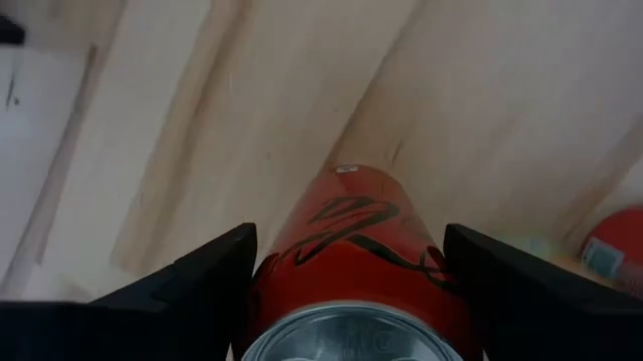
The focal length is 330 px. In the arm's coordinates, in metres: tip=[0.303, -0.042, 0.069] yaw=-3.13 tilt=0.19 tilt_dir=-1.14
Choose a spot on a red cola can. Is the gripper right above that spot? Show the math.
Red cola can: pixel (354, 263)
Going straight down, the gripper lands at: (353, 240)
Offset right in the image ≈ 0.000 m
Offset up in the image ≈ 0.007 m (measured in the arm's xy plane; from this camera angle, the point appears below the landing spot)
Image right, in the arm's axes = (cos(yaw), sin(yaw)) = (cos(-3.13), sin(-3.13)) = (-1.000, -0.012)
Image up, in the arm's axes = (-sin(yaw), cos(yaw)) = (0.012, -1.000)
Move = offset right × image right + offset up × image up = 0.000 × (-1.000, -0.012) + 0.007 × (0.012, -1.000) = (0.000, -0.007) m
New position = tip + move = (0.303, -0.042) + (0.000, -0.007) = (0.303, -0.049) m
Length of the move = √(0.000² + (-0.007)²) = 0.007 m
Lined up (within 0.02 m)? 0.007 < 0.02, so yes
